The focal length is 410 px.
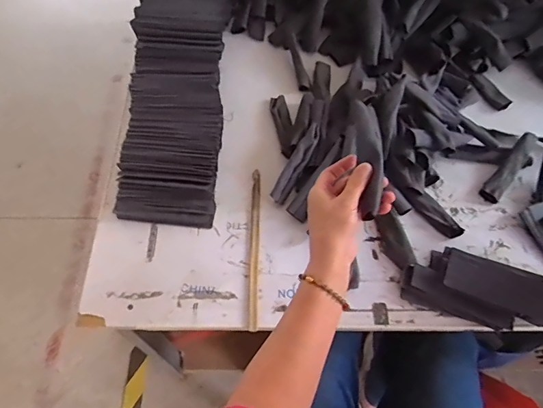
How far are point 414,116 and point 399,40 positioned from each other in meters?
0.22

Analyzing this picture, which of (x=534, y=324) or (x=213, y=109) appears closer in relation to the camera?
(x=534, y=324)

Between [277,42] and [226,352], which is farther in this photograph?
[226,352]

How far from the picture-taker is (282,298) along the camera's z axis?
0.60 m

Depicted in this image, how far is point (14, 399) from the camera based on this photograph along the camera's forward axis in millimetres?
1223

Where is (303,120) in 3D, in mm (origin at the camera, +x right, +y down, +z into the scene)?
(59, -150, 736)

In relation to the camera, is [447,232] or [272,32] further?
[272,32]

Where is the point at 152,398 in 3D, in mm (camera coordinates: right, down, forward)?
(-354, 575, 1209)

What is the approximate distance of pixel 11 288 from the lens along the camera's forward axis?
139.7cm

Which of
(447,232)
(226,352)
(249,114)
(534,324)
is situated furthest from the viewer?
(226,352)

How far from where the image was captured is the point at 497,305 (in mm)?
572

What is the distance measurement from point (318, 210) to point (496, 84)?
59.7 cm

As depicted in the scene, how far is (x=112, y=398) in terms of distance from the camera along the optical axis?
1.23 m

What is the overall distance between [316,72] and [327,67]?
0.098 feet

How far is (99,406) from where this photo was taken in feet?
4.01

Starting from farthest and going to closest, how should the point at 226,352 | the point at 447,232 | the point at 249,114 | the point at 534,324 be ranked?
the point at 226,352 > the point at 249,114 > the point at 447,232 > the point at 534,324

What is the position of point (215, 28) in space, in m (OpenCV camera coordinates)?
(-0.106, -0.329, 0.764)

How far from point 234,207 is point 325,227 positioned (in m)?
0.26

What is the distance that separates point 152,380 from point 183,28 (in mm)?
990

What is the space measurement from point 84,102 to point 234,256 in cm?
153.2

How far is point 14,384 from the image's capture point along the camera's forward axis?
1249 millimetres

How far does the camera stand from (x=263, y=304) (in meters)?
0.60

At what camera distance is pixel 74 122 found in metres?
1.72
